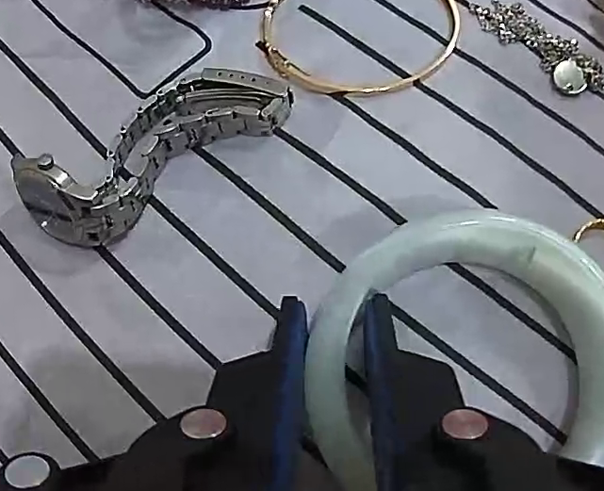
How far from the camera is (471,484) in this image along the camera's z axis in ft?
0.23

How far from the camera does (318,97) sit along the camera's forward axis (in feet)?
0.51

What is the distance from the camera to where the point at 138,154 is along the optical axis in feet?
0.47

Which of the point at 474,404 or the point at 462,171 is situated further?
the point at 462,171

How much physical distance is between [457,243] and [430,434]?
0.06 meters

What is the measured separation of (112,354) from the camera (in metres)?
0.13

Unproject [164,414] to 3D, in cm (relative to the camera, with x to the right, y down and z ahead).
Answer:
(-3.1, 3.9, 12.5)

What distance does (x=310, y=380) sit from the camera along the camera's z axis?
11.6cm

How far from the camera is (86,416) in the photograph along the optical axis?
0.12 m

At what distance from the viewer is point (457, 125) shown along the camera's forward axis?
15.1 centimetres

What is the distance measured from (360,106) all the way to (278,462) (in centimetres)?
10.5

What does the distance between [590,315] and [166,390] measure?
0.10 m

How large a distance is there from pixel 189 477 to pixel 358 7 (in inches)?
5.67

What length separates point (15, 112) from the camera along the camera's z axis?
0.503 ft

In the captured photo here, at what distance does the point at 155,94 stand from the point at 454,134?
8.1cm

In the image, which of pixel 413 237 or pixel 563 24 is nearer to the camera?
pixel 413 237

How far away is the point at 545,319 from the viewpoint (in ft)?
0.43

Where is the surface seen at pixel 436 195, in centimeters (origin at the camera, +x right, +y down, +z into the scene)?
(3.4, -1.2, 14.4)

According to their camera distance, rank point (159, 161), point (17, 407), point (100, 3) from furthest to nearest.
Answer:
point (100, 3) > point (159, 161) > point (17, 407)

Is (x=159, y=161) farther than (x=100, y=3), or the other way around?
(x=100, y=3)

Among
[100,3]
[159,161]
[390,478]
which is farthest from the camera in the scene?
[100,3]

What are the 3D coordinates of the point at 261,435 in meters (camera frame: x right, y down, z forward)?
(-0.006, 0.027, 0.080)

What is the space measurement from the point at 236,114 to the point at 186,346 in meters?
0.06
